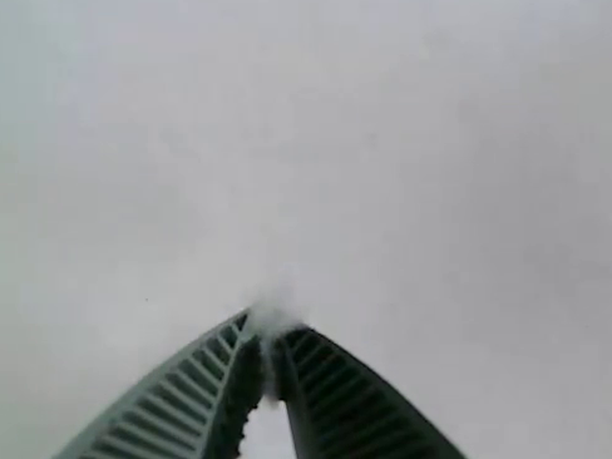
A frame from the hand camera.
Q1. Quick one: depth of pixel x=353, y=127? Spell it out.
A1. one hundred fifty-one millimetres

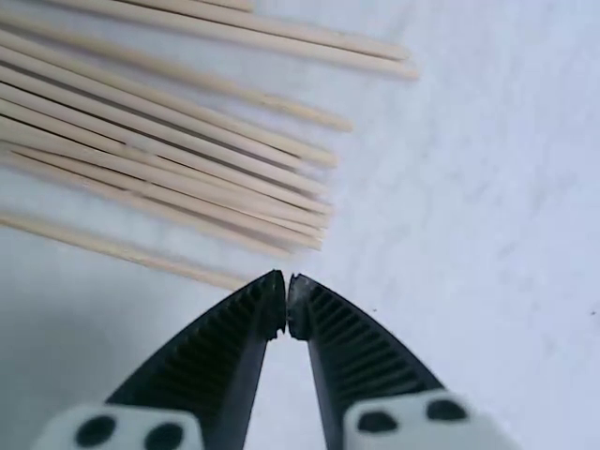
Q2. Quick one: depth of pixel x=283, y=366? Spell it out.
A2. two hundred ten millimetres

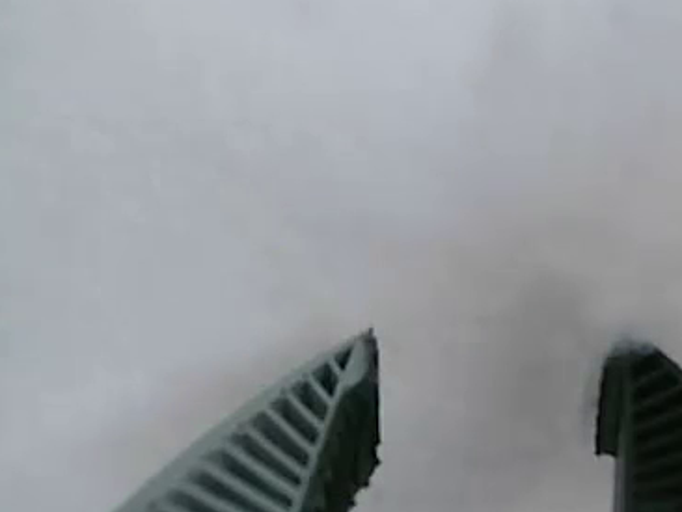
Q3. Quick one: depth of pixel x=401, y=455? Spell it out.
A3. one hundred forty-six millimetres

